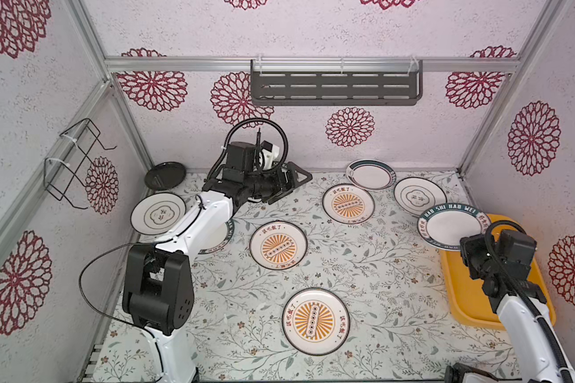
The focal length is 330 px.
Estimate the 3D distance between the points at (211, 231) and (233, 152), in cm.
18.7
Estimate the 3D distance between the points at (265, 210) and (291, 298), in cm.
34.0
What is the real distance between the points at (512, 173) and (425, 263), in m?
0.396
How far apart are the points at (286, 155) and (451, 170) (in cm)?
81.6
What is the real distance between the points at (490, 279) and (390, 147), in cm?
70.5
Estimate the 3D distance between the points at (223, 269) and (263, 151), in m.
0.388
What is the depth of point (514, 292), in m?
0.571
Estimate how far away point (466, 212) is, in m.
0.912
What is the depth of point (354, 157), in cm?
126.3
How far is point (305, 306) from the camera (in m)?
0.903
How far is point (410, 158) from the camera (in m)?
1.278
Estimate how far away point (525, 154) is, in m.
0.979
